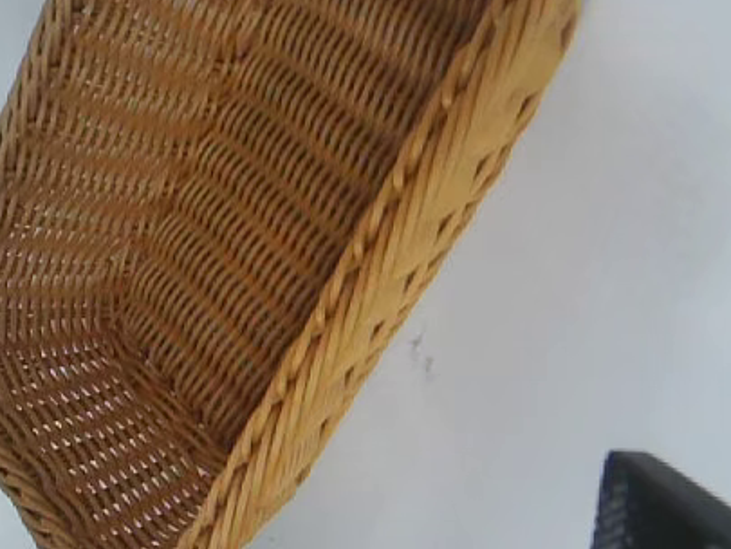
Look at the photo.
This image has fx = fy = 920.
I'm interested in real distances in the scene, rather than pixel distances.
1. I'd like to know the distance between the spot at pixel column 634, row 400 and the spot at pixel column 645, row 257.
Roughly 4.4 centimetres.
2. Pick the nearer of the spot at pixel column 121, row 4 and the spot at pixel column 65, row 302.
The spot at pixel column 121, row 4.
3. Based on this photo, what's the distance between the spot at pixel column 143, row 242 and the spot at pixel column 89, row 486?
Roughly 11.4 centimetres.
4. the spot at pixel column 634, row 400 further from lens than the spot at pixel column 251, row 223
No.
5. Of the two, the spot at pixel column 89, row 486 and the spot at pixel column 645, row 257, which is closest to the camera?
The spot at pixel column 645, row 257.
